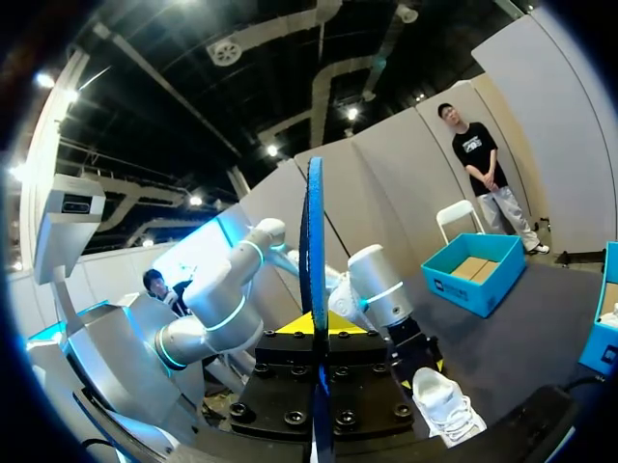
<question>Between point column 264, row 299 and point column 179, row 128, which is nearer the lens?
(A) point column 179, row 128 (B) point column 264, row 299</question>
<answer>B</answer>
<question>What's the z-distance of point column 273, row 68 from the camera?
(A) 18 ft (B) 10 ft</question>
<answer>B</answer>
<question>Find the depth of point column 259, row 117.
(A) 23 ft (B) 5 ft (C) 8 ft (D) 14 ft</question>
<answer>D</answer>
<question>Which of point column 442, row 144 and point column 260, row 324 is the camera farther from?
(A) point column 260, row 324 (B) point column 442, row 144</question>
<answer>B</answer>
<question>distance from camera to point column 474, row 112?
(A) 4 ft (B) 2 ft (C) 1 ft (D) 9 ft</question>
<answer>A</answer>
